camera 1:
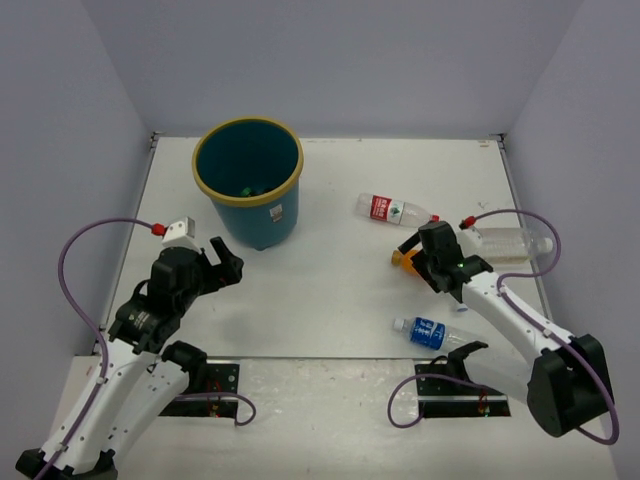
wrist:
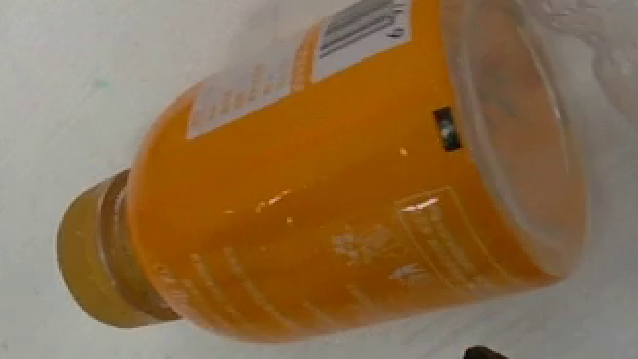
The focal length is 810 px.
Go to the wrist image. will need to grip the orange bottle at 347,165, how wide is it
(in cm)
approx. 5.6 cm
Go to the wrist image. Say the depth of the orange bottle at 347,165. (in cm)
approx. 13.6 cm
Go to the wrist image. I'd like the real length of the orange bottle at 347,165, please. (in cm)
approx. 10.4 cm
